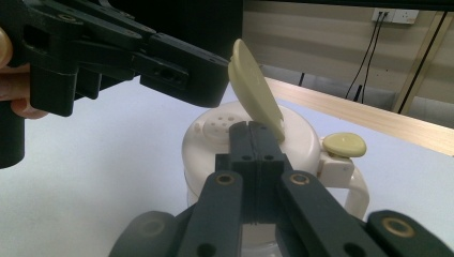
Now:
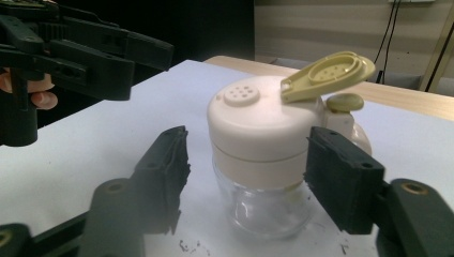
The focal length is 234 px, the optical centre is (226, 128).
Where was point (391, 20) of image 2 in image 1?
[373, 38]
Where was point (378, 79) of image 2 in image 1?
[357, 93]
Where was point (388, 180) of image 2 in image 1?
hidden
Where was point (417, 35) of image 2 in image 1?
[395, 55]
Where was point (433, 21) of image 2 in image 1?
[410, 43]
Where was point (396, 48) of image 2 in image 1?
[376, 65]
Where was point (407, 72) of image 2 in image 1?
[385, 88]
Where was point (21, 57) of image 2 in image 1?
moved
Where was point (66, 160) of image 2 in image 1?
[19, 173]
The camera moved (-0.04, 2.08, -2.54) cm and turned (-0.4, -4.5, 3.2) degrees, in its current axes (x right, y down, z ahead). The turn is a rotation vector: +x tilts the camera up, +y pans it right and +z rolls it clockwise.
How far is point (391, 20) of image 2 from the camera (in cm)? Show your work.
Same point in image 1: (373, 38)
Lens distortion: small
With the camera's turn undone = (373, 38) rotated by (0.4, 4.5, -3.2) degrees = (395, 22)
Parallax in x = 395 - 391 = 4 px, too small to triangulate
Depth ≈ 114.7 cm
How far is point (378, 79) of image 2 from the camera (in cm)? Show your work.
Same point in image 1: (357, 93)
Lens distortion: small
With the camera's turn undone = (357, 93) rotated by (0.4, 4.5, -3.2) degrees = (380, 81)
Parallax in x = 380 - 378 = 2 px, too small to triangulate
Depth ≈ 135.4 cm
